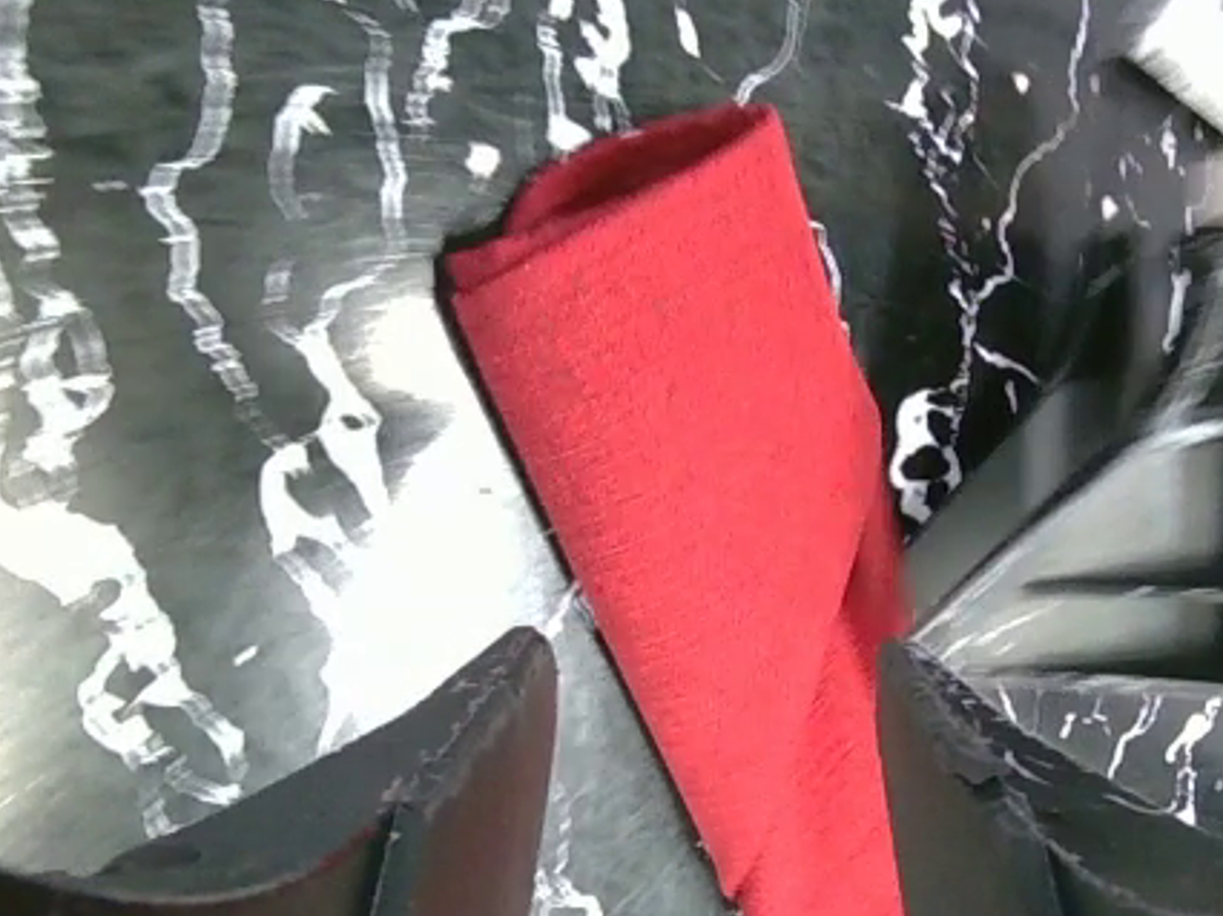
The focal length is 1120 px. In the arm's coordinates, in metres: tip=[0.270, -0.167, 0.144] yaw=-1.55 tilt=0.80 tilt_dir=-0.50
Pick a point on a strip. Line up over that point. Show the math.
Strip: at (704, 535)
Where the gripper would land: (467, 499)
Error right in the image ≈ 0.051 m
Error up in the image ≈ -0.009 m
Image right, in the arm's axes = (cos(yaw), sin(yaw)) = (cos(-1.55), sin(-1.55)) = (0.021, -1.000)
Image up, in the arm's axes = (-sin(yaw), cos(yaw)) = (1.000, 0.021)
Move = error right × image right + error up × image up = 0.051 × (0.021, -1.000) + (-0.009) × (1.000, 0.021) = (-0.008, -0.051) m
Goal = tip + move = (0.270, -0.167) + (-0.008, -0.051) = (0.262, -0.218) m
Distance to move = √((-0.008)² + (-0.051)²) = 0.052 m
Lined up before moving (within 0.02 m)? 0.052 ≥ 0.02, so no
